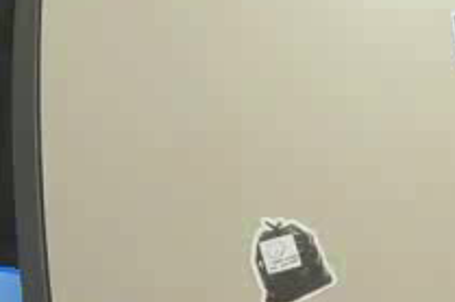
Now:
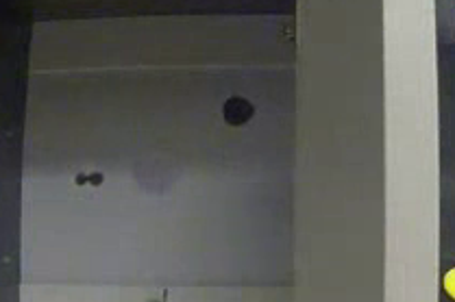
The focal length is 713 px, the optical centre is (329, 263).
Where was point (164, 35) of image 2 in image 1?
out of view
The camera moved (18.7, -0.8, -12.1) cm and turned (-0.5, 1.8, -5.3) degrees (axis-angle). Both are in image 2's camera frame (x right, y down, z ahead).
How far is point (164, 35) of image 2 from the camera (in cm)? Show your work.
In image 1: out of view, so can't triangulate
Depth by eye ≈ 79.8 cm
